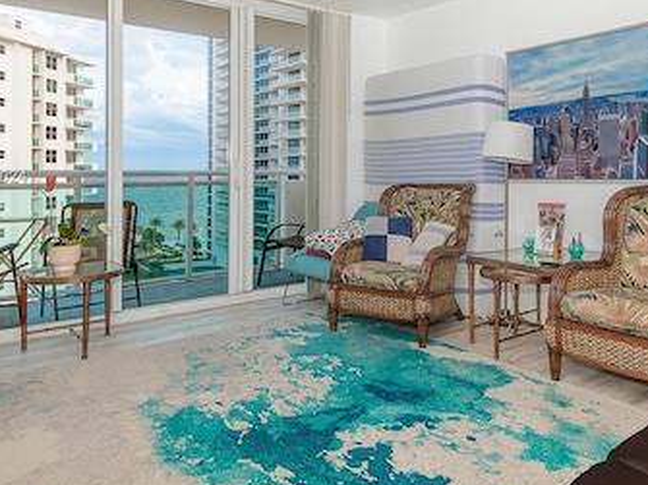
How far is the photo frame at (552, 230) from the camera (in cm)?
382.4
